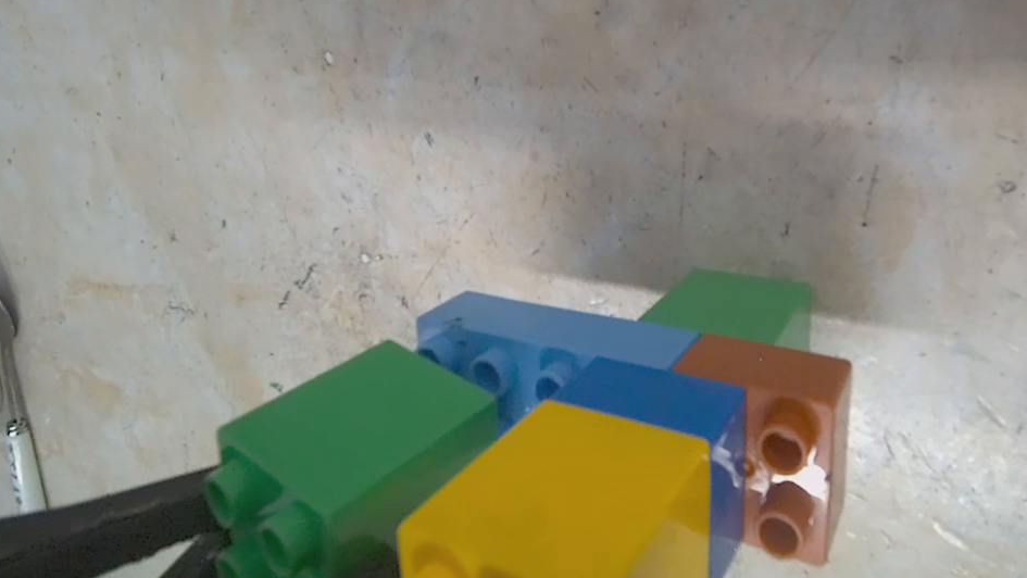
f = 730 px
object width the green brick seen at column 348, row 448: 0.030 m
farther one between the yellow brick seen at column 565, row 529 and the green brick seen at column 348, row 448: the green brick
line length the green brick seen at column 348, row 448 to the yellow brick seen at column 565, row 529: 0.044 m
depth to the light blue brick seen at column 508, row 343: 0.142 m
